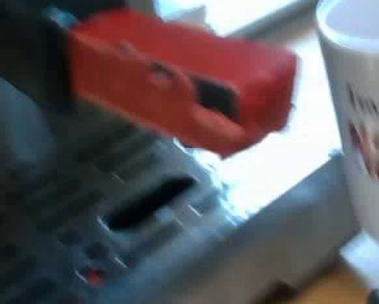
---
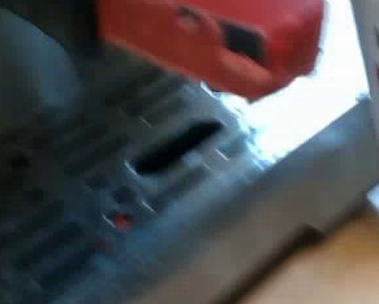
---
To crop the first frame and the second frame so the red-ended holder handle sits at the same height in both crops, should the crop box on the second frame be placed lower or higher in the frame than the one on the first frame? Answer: higher
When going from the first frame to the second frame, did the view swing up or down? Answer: down
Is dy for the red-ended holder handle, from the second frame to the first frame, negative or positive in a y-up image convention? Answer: negative
